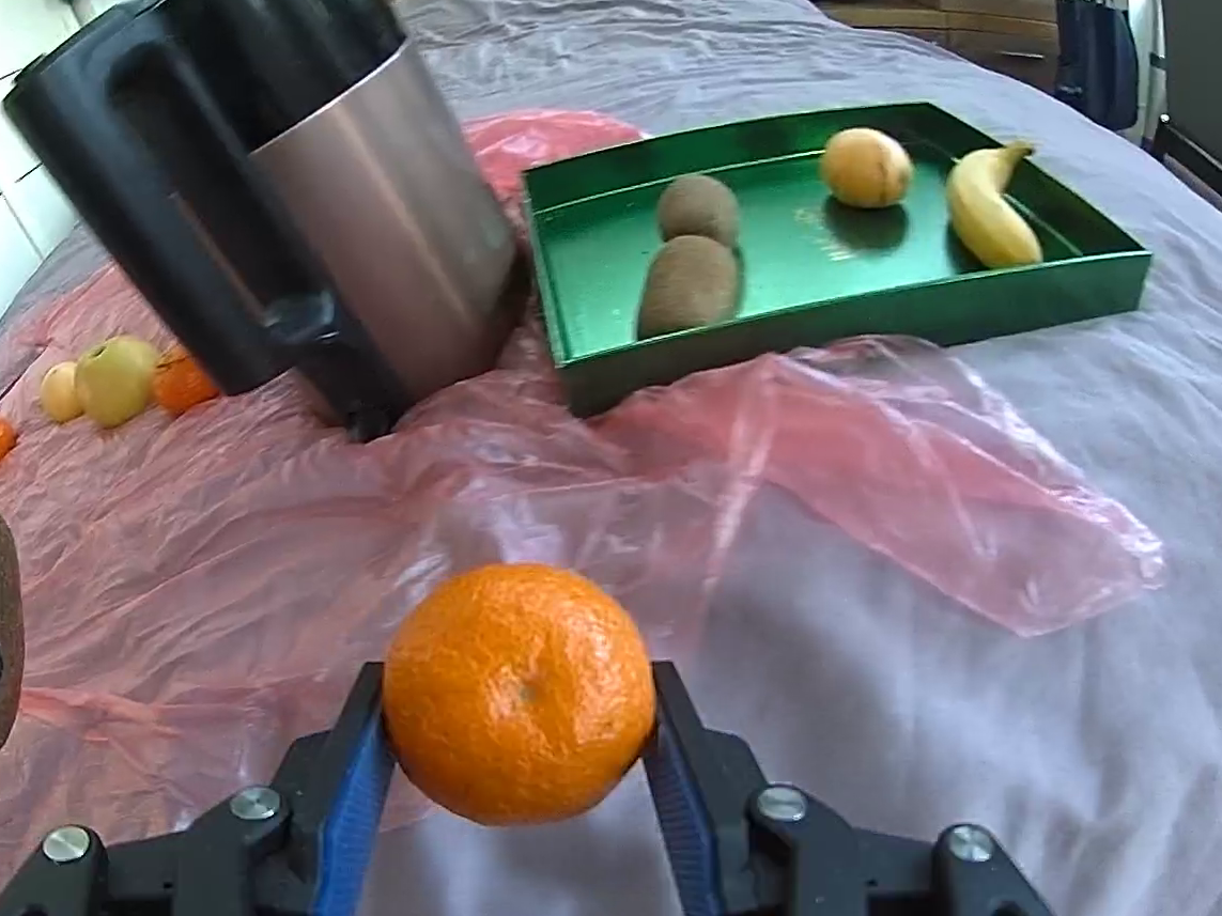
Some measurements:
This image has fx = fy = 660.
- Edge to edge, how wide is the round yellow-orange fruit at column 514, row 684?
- Roughly 4.3 cm.
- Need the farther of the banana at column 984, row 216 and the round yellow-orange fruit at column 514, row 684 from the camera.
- The banana is further away.
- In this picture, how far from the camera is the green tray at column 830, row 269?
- Close to 27.0 cm.
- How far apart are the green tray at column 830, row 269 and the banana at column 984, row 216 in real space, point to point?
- 8.8 cm
